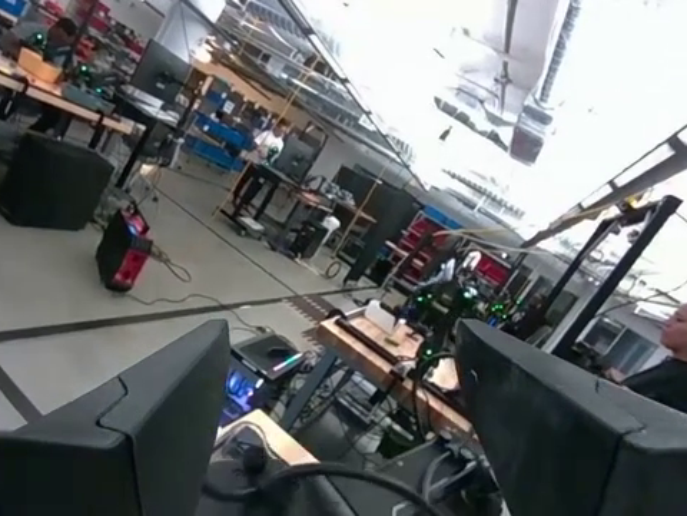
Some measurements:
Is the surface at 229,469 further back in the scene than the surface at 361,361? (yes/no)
No.
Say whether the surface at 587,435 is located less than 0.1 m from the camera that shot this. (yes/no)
Yes.
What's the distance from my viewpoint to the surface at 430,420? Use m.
1.70
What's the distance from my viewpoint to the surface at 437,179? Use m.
5.44
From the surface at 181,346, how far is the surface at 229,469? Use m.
0.74
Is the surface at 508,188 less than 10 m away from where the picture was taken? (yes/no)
Yes.
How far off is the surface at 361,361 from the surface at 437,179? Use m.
4.01
